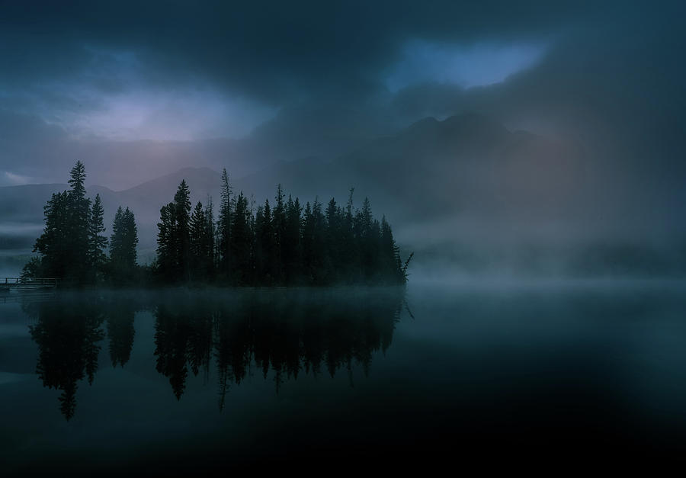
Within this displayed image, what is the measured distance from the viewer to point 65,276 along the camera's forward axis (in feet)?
243

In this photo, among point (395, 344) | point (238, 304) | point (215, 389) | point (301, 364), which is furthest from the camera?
point (238, 304)

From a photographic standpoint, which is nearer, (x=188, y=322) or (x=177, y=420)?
(x=177, y=420)

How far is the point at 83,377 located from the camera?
1948cm

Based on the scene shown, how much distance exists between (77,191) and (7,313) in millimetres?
38797

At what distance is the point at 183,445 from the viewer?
12539 millimetres

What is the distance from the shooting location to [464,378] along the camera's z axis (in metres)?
20.7

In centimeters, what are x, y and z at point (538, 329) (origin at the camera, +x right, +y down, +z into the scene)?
(2121, 984, 4022)

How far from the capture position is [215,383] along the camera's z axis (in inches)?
750

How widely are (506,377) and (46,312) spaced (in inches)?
2060

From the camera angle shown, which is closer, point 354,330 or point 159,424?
point 159,424

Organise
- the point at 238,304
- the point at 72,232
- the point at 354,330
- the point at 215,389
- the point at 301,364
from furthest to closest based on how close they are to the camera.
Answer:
the point at 72,232
the point at 238,304
the point at 354,330
the point at 301,364
the point at 215,389

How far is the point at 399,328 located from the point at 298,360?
18.1 m

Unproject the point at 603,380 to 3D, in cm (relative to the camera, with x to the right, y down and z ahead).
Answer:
(1501, 813, 2138)

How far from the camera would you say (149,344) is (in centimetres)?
2811

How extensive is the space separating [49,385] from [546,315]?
57639 millimetres

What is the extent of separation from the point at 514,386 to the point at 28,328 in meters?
40.7

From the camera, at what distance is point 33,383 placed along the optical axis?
1859 centimetres

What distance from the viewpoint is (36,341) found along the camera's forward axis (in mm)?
28438

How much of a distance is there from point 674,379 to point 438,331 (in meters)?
19.2

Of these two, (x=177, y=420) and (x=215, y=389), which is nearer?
(x=177, y=420)

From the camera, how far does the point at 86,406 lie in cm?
1578

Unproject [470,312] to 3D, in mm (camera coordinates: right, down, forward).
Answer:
(20175, 11683, 58594)
